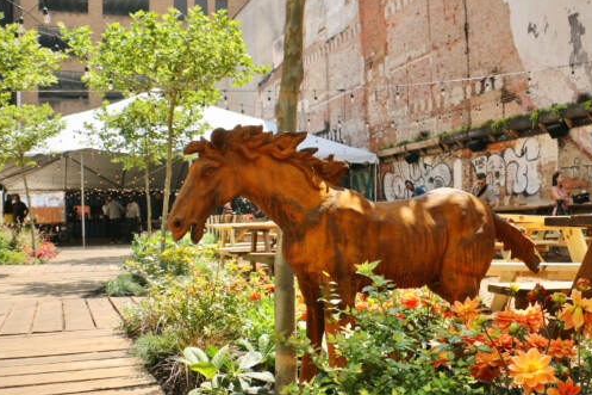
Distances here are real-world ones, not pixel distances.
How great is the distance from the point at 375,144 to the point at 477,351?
17.3m

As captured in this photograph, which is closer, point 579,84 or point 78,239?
point 579,84

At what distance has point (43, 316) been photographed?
5.92 meters

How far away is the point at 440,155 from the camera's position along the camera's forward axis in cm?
1542

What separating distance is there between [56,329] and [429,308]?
13.7ft

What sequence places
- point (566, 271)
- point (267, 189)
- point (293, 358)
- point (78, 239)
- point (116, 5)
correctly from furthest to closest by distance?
point (116, 5)
point (78, 239)
point (566, 271)
point (293, 358)
point (267, 189)

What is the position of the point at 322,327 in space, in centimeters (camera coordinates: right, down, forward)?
(12, 60, 250)

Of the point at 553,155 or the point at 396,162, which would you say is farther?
the point at 396,162

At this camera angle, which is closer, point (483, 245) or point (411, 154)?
point (483, 245)

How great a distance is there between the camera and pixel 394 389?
1.75 metres

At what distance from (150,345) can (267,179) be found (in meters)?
2.21

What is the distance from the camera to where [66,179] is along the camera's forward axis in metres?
23.0

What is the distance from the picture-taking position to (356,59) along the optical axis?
65.3 feet

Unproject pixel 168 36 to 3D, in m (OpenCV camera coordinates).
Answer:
(-2.04, -2.58, 9.02)

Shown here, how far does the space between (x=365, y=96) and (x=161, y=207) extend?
1242 cm

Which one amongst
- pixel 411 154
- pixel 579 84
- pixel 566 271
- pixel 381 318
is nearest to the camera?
pixel 381 318

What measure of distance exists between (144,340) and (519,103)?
11048mm

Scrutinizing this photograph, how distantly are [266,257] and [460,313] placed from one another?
3.94 m

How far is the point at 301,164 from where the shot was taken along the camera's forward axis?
2.42 metres

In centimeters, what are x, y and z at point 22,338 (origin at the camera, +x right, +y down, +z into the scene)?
(-245, 126, 491)

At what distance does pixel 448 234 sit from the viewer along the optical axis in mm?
2470

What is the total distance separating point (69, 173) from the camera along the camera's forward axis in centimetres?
2381

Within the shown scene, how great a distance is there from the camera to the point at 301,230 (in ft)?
7.73
